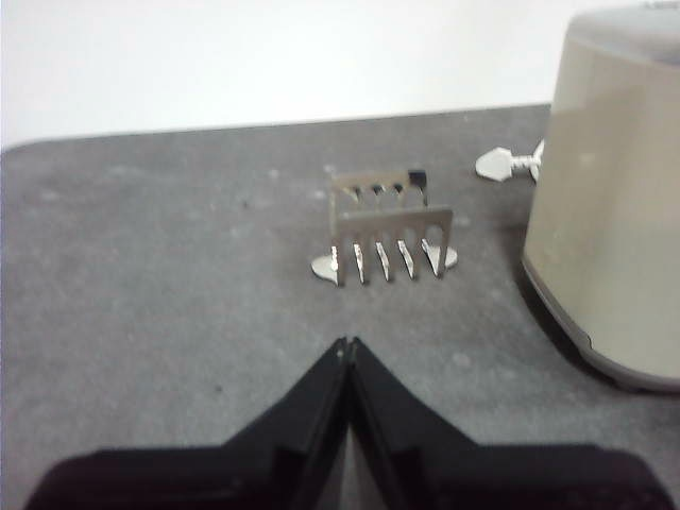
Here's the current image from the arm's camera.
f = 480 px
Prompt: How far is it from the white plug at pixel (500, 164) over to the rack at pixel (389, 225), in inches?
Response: 9.5 in

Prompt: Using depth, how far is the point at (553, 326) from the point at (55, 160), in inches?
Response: 23.8 in

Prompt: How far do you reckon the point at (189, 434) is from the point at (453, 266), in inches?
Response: 8.8 in

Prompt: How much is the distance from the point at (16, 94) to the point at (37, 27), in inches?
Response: 3.9 in

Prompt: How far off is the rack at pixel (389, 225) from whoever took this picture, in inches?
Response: 12.8 in

